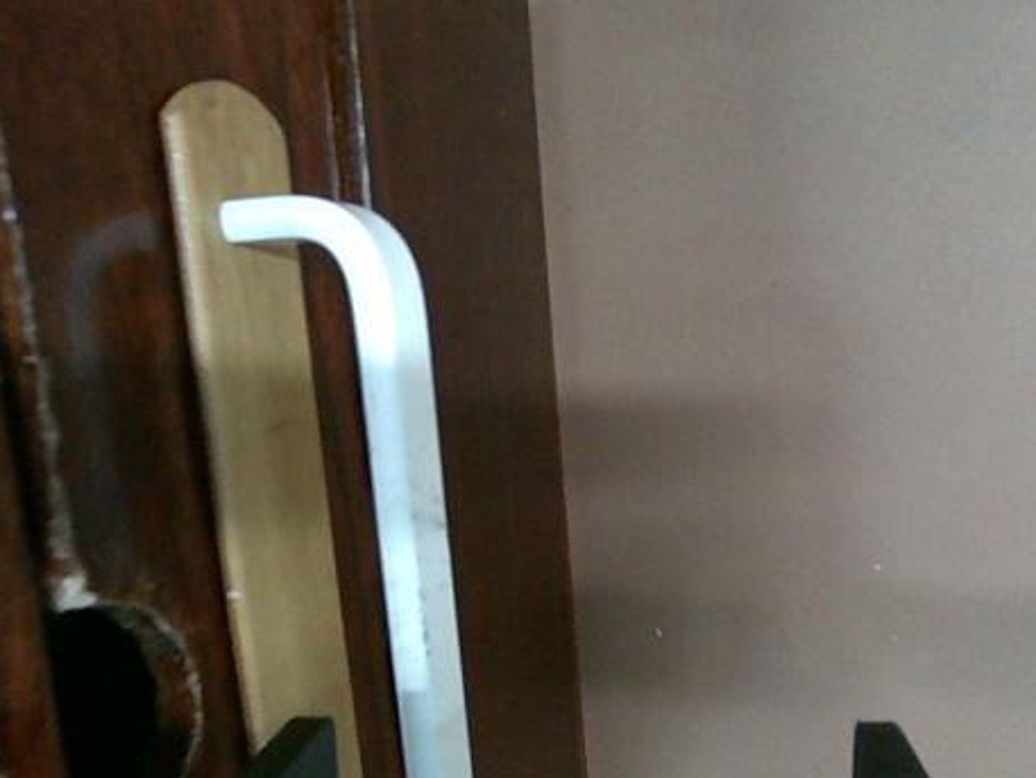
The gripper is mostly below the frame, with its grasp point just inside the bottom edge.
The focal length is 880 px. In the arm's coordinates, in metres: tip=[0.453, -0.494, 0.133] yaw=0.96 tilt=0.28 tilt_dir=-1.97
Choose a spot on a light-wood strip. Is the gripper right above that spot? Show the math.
Light-wood strip: pixel (257, 520)
Spot straight below the gripper: (738, 557)
Error right in the picture ≈ -0.057 m
Error up in the picture ≈ 0.049 m
Picture right, in the arm's axes = (cos(yaw), sin(yaw)) = (cos(0.96), sin(0.96)) = (0.574, 0.819)
Picture up, in the arm's axes = (-sin(yaw), cos(yaw)) = (-0.819, 0.574)
Move = error right · picture right + error up · picture up = -0.057 · (0.574, 0.819) + 0.049 · (-0.819, 0.574) = (-0.073, -0.019) m
New position = tip + move = (0.453, -0.494) + (-0.073, -0.019) = (0.380, -0.513) m
Length of the move = √((-0.073)² + (-0.019)²) = 0.075 m
Lined up (within 0.02 m)? 0.075 ≥ 0.02, so no
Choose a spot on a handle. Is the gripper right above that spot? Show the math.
Handle: pixel (406, 611)
Spot straight below the gripper: (738, 557)
Error right in the picture ≈ -0.030 m
Error up in the picture ≈ 0.033 m, after correcting for the viewing angle (in raw pixels, the point is below the landing spot)
Picture right, in the arm's axes = (cos(yaw), sin(yaw)) = (cos(0.96), sin(0.96)) = (0.574, 0.819)
Picture up, in the arm's axes = (-sin(yaw), cos(yaw)) = (-0.819, 0.574)
Move = error right · picture right + error up · picture up = -0.030 · (0.574, 0.819) + 0.033 · (-0.819, 0.574) = (-0.044, -0.006) m
New position = tip + move = (0.453, -0.494) + (-0.044, -0.006) = (0.409, -0.500) m
Length of the move = √((-0.044)² + (-0.006)²) = 0.044 m
Lined up (within 0.02 m)? 0.044 ≥ 0.02, so no
